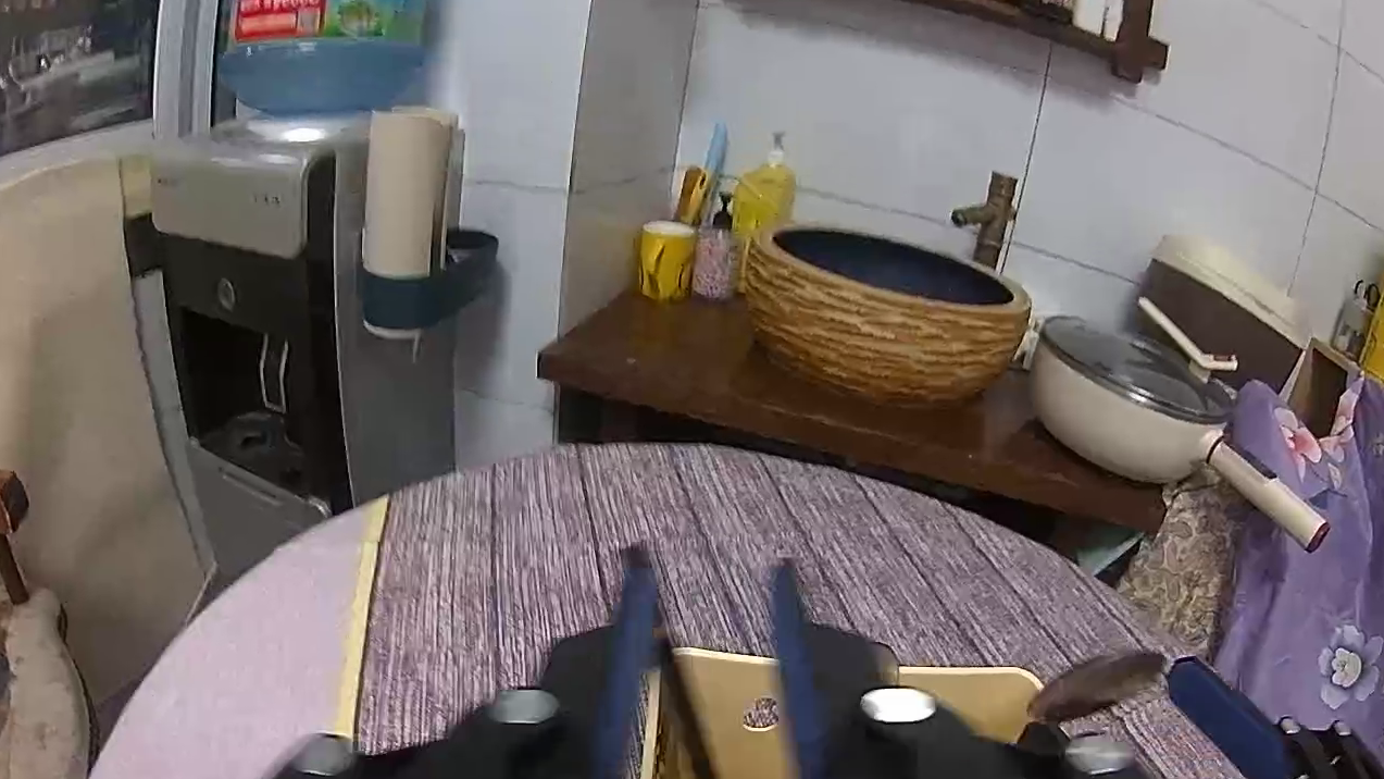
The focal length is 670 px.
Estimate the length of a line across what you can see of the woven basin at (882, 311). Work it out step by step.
Real size ≈ 35.0 cm
Edges: (742, 278), (1011, 362)
Size in the image = √((1011 - 742)² + (362 - 278)²) = 282 px
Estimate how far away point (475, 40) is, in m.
0.705
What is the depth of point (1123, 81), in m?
0.852
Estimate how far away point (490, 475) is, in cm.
53.7
